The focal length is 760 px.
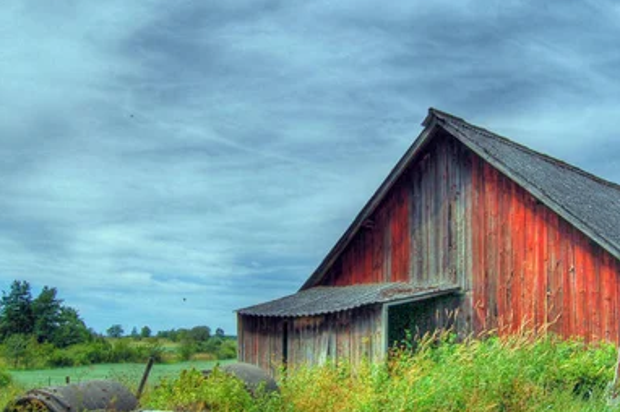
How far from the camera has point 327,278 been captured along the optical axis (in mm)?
21794

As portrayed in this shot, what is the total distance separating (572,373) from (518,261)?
386 cm

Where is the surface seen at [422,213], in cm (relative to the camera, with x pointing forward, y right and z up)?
(1944, 290, -19)

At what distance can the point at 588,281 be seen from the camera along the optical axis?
15.8 m

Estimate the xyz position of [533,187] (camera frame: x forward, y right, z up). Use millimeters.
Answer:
(16526, 4908, 411)

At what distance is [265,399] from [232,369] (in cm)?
109

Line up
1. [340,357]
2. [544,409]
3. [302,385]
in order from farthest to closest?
[340,357]
[302,385]
[544,409]

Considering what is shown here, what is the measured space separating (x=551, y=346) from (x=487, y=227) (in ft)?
13.3

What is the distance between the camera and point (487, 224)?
58.8ft

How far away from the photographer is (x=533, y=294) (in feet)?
55.4

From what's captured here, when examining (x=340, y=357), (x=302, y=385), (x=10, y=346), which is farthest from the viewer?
(x=10, y=346)

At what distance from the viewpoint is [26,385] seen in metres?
26.3

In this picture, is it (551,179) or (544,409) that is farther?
(551,179)

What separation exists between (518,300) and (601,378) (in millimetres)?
3392

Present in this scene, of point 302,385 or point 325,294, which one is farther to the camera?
point 325,294

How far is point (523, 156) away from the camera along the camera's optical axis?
20653mm

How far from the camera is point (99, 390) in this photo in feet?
36.5

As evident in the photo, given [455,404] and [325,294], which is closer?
[455,404]

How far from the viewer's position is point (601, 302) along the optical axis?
15.6 m

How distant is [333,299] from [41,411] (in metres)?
8.47

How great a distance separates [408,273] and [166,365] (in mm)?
21887

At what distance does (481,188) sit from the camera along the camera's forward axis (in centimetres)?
1816

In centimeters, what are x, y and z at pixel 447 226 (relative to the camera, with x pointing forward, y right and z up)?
(1882, 342, -51)
